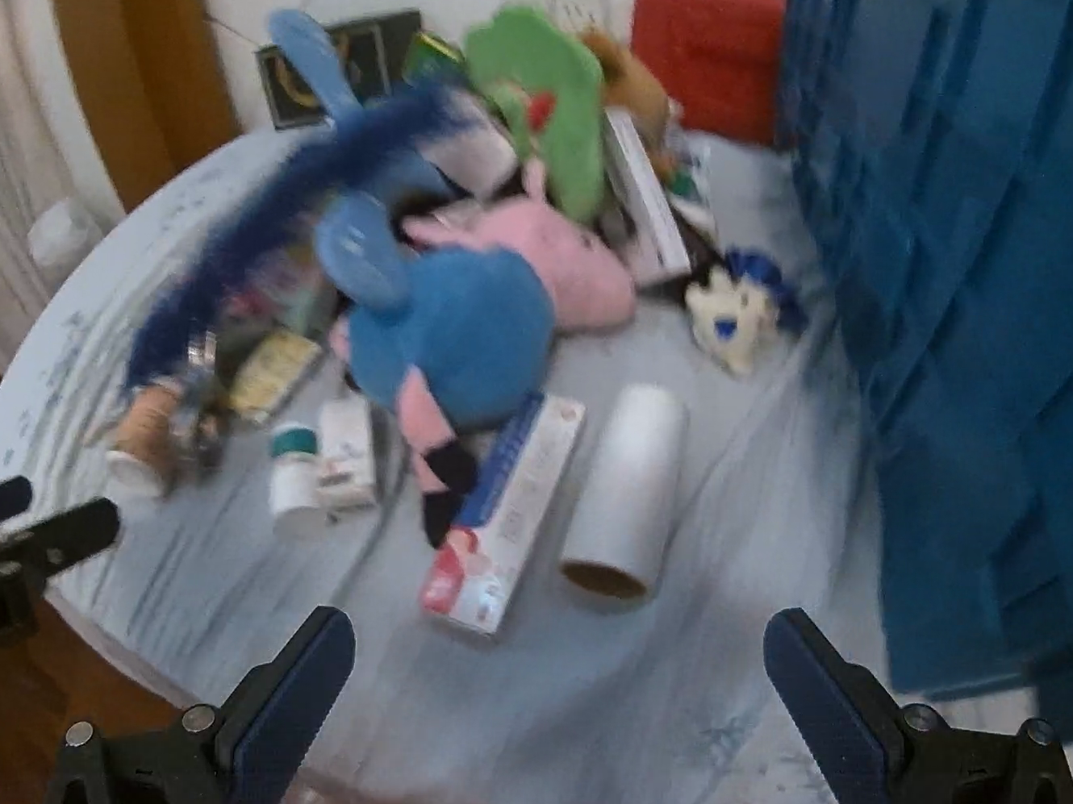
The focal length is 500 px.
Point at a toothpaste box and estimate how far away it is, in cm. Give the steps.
Pixel: (510, 513)
Endpoints: (469, 494), (541, 524)
Size in the image = √((541 - 469)² + (524 - 494)²) = 78 px
True size ≈ 3.7 cm
Distance = focal length × true size / size in the image = 500 × 3.7 / 78 = 23.7 cm
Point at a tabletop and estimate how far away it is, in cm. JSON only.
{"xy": [651, 690], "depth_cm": 20.3}
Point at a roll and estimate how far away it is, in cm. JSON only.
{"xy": [627, 497], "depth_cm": 21.7}
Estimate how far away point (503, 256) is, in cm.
24.5
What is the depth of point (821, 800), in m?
0.168
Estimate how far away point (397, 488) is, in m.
0.253
